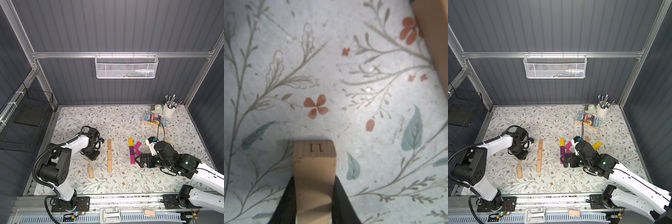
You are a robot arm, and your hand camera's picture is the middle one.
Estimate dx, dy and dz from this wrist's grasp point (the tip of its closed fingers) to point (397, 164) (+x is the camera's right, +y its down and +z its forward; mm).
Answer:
(60, -15, 6)

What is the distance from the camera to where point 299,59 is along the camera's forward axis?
59mm

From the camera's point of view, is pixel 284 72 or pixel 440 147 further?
pixel 440 147

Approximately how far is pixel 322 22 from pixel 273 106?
0.046 meters

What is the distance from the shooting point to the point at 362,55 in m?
0.065

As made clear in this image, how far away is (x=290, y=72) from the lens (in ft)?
0.199

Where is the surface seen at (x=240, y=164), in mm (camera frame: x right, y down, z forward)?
(-65, 34, 76)

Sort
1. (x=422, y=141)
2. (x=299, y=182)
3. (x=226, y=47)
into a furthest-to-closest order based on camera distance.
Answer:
(x=422, y=141) > (x=299, y=182) > (x=226, y=47)

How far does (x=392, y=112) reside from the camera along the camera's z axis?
8.2 cm

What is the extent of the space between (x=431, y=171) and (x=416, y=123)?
46mm

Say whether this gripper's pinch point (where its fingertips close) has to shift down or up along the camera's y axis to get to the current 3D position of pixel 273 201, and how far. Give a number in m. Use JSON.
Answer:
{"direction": "down", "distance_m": 0.019}

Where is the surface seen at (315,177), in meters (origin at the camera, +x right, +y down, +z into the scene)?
(-0.013, 0.037, 0.075)

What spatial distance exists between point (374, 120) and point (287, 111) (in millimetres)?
52

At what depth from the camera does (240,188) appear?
0.273ft

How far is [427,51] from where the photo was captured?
7.1 cm

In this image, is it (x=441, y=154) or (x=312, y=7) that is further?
(x=441, y=154)

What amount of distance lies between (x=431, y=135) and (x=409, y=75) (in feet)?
0.147

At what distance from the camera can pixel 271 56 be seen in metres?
0.056

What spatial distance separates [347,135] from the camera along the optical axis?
0.270ft

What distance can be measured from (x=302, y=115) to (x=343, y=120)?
0.024m

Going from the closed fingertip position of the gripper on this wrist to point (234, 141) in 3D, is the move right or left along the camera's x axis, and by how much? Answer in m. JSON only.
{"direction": "left", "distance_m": 0.045}

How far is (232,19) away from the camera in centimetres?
4.7

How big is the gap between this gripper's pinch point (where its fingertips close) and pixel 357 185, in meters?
0.035

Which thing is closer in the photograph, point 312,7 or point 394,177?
point 312,7

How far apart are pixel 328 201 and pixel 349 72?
78 mm

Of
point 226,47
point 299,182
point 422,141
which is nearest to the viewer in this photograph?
point 226,47

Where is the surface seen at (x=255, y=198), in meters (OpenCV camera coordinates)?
(-0.064, 0.065, 0.090)
